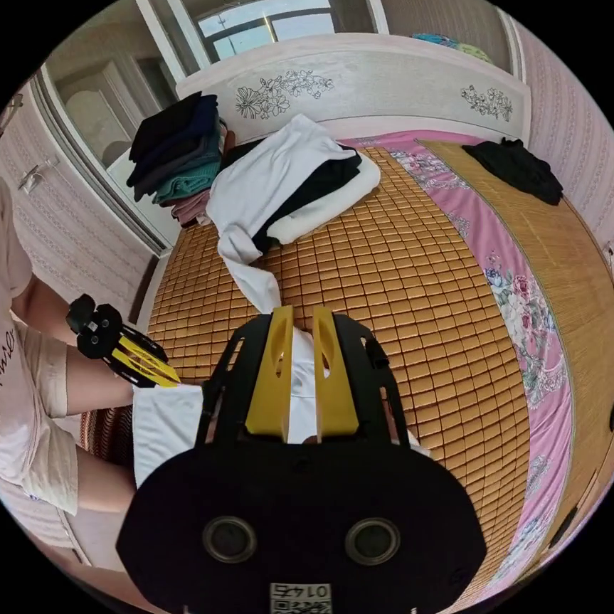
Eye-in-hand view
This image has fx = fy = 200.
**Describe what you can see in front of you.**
A bed covered with a tan tiled mat has a stack of dark, teal and pink folded clothes near its pale headboard, with white and black garments lying beside it. A person in light clothing is at the left with a second black-and-yellow gripper near them, and the yellow jaws of my own gripper are over some white fabric. Pink floral fabric runs along the right side of the bed, and a black garment lies near the far right corner.

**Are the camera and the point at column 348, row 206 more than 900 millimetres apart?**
No.

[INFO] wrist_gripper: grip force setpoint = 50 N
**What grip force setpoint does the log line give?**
50 N

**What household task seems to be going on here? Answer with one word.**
Folding

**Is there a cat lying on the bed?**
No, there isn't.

